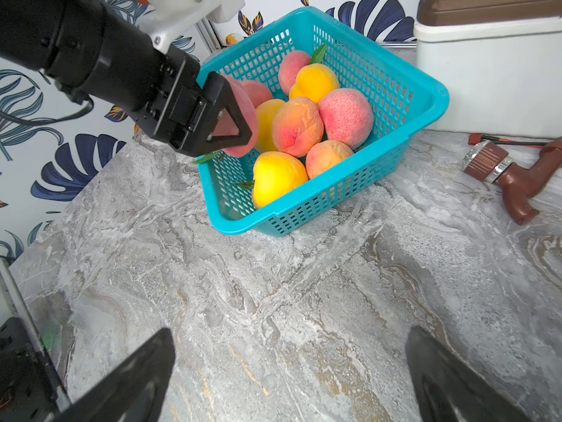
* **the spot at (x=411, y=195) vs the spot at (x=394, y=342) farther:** spot at (x=411, y=195)
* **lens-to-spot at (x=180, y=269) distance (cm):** 35.8
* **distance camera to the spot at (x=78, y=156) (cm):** 58.8
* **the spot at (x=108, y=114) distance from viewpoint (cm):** 60.9
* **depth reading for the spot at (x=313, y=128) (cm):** 29.8
